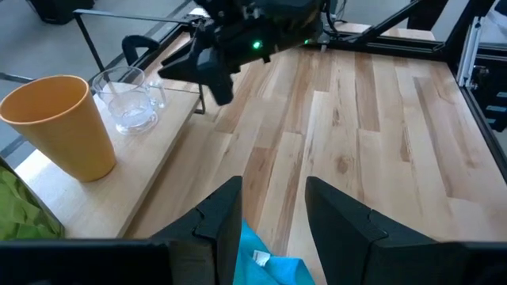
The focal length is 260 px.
[request] How far is the orange-tan cup at pixel (48, 109) from my fingertips?
A) 191 mm B) 329 mm C) 110 mm D) 64 mm
[reply] B
